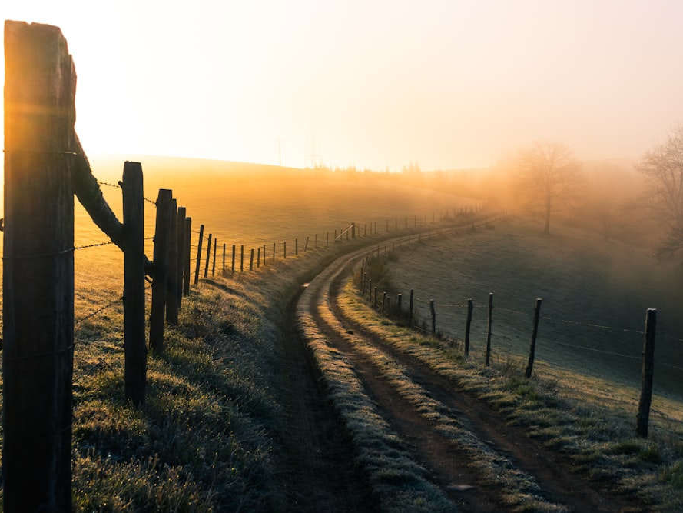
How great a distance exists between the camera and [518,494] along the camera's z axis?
6836 mm

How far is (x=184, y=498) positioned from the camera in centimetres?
501

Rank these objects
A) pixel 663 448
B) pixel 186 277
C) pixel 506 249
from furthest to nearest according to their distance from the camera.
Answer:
1. pixel 506 249
2. pixel 186 277
3. pixel 663 448

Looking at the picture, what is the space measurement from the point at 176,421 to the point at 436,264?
4316 cm

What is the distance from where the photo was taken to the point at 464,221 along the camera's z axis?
252 ft

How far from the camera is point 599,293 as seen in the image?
159ft

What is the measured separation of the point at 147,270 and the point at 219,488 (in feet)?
12.2

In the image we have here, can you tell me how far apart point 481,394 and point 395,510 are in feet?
19.7

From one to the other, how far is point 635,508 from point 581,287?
1841 inches

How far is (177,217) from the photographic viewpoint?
587 inches

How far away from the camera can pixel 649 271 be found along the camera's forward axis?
192 ft

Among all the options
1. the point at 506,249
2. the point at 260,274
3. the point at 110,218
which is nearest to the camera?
the point at 110,218

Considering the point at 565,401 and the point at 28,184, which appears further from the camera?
the point at 565,401

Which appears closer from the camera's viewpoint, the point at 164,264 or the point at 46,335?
the point at 46,335

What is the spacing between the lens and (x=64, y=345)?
3658mm

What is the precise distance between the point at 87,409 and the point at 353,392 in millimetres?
5905

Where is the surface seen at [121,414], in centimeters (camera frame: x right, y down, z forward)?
(-264, 188, 646)

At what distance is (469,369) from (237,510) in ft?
30.8

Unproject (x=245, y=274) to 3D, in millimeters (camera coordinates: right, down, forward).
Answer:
(-5254, 970, 29511)

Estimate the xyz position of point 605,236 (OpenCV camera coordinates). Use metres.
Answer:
(37.81, -2.85, 76.87)

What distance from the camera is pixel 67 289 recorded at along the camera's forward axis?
3.65 metres

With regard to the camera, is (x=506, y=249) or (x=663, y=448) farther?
(x=506, y=249)

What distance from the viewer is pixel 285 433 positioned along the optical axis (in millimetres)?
8848
